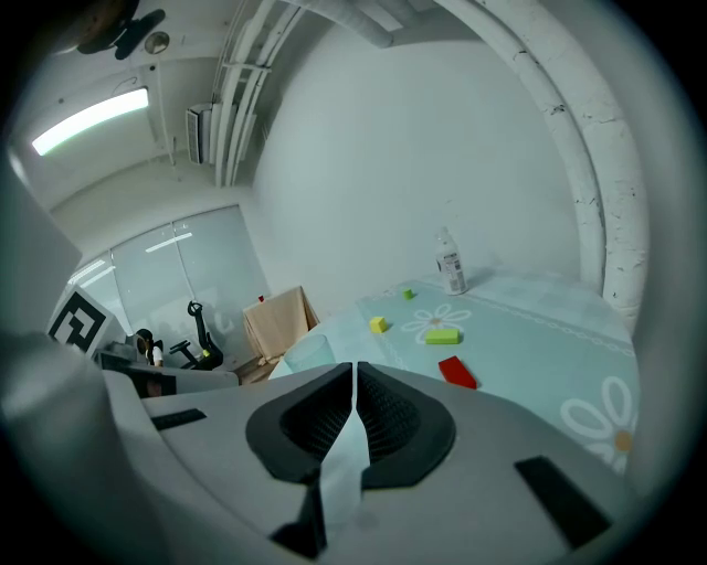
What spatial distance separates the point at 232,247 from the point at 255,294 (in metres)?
0.781

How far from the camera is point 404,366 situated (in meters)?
0.263

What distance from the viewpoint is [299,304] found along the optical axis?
83.23 inches

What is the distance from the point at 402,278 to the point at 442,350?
0.754 meters

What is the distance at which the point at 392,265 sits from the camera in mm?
1008

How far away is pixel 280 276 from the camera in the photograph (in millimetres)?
2364

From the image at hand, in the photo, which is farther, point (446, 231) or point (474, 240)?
point (474, 240)

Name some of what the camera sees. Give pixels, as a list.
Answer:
- cup (309, 354)

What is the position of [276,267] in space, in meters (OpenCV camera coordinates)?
(-1.151, -0.215, 2.339)

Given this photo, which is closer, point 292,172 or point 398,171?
point 398,171

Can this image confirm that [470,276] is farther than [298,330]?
No

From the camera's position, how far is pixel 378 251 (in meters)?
1.041

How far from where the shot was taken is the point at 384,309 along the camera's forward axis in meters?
0.535

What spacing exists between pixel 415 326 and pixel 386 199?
752mm

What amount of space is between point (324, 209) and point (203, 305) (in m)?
2.098

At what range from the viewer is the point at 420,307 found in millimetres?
450

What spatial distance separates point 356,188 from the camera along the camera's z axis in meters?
0.972

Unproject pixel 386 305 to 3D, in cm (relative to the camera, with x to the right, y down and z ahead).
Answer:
(10.8, 7.9, 56.4)
